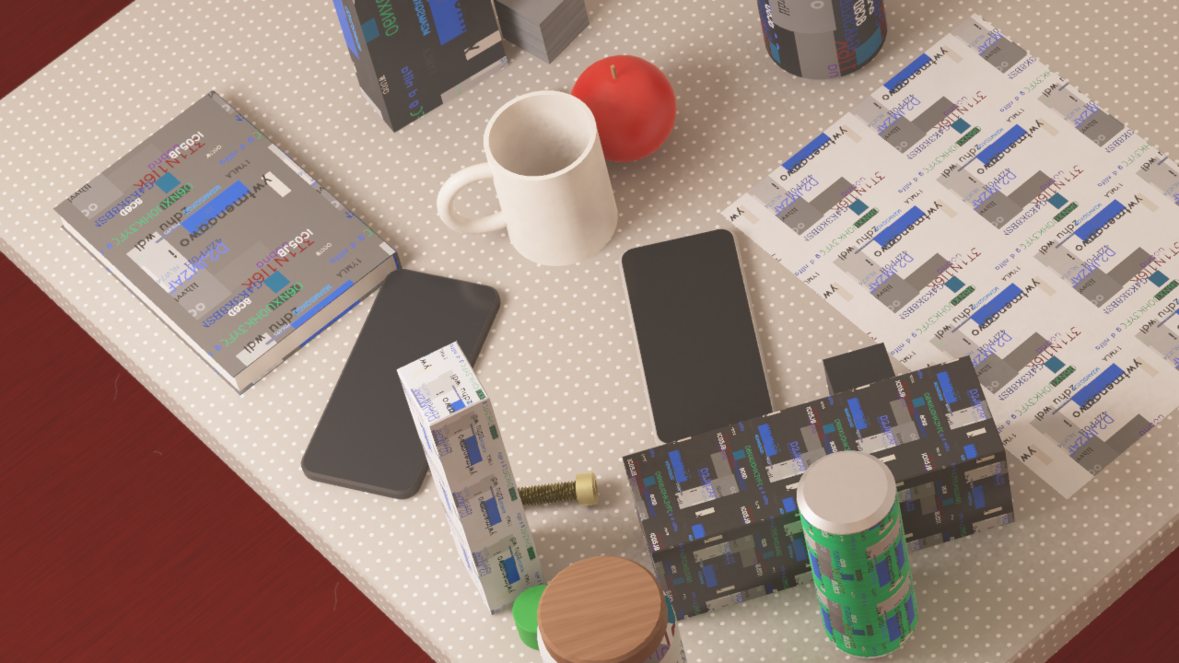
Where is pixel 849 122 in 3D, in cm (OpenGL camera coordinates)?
(15.7, 12.6, -253.7)

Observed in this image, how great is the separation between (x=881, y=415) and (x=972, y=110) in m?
0.284

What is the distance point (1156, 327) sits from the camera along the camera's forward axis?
95.02 inches

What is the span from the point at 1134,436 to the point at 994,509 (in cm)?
9.8

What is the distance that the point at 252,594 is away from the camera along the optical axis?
3258 mm

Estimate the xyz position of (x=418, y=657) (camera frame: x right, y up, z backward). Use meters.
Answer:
(-0.130, -0.249, -3.200)

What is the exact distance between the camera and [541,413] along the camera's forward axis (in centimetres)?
244.6

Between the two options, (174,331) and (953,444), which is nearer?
(953,444)

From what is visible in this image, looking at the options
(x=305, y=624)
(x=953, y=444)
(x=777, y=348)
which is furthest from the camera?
(x=305, y=624)

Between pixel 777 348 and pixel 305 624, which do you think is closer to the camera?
pixel 777 348

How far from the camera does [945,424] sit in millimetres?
2308

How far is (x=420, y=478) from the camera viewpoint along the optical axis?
2.425 meters

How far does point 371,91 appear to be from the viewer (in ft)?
8.464

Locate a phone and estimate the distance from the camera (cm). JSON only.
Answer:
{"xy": [370, 389], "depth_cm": 246.6}

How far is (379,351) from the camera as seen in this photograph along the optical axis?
8.141ft

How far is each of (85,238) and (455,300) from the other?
238 millimetres

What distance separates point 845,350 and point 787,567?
166mm

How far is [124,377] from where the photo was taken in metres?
3.403
